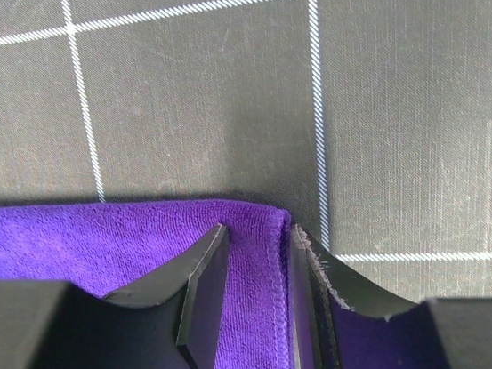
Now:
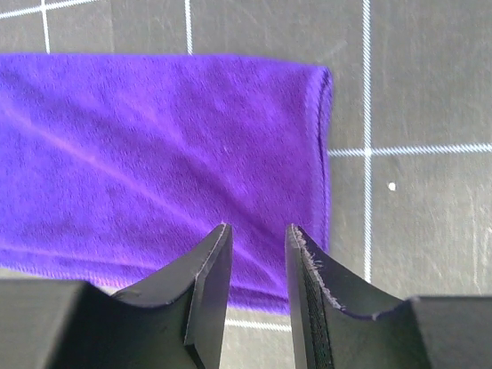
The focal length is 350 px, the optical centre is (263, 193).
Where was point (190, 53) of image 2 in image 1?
hidden
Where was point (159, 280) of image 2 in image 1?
on the gripper
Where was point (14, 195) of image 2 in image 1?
out of view
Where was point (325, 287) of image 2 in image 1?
on the gripper
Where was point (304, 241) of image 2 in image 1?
on the gripper
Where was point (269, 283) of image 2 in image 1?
out of view
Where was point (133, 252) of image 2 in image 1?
out of view
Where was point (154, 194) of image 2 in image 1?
out of view
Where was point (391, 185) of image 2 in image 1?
out of view
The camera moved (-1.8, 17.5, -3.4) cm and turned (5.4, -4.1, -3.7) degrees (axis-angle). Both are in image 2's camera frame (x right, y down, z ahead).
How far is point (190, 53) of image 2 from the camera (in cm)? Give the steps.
Match in image 1: hidden, so can't triangulate
Depth by eye ≈ 21.3 cm
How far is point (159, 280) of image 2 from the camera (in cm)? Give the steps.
Match in image 1: it moves with the camera, so can't triangulate
Depth by eye ≈ 8.6 cm
